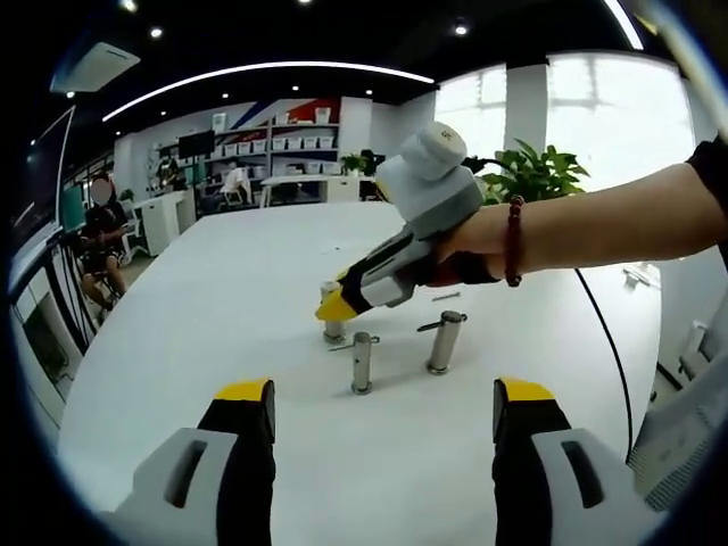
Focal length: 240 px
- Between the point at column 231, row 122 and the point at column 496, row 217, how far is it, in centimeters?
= 584.6
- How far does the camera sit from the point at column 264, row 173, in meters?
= 4.223
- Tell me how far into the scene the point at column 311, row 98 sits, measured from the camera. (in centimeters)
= 409.8
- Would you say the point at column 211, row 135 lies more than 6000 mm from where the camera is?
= nope
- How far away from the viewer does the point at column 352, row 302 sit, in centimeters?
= 20.8
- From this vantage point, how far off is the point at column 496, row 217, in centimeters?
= 15.8
